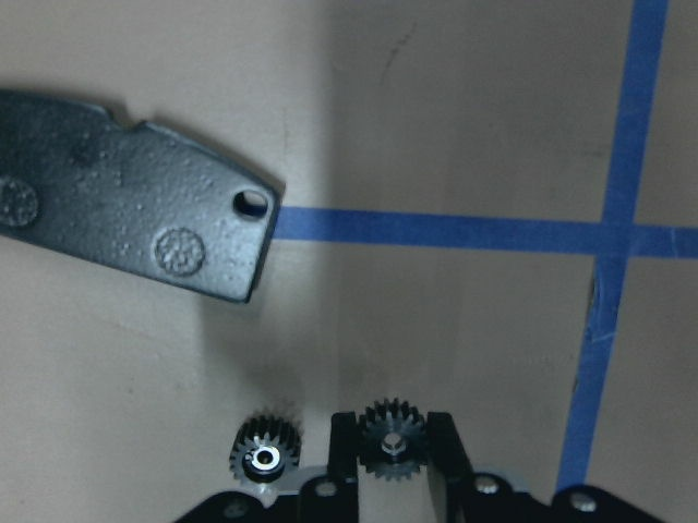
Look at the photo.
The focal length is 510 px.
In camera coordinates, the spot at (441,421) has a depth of 142 millimeters.
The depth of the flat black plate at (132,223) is 139 millimeters.
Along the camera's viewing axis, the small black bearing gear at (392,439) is 146 millimeters out.
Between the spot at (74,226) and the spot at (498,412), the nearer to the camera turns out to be the spot at (74,226).
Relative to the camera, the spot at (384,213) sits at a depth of 152 millimeters.
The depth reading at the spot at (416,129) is 146 millimeters.
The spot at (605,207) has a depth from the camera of 154 millimeters.
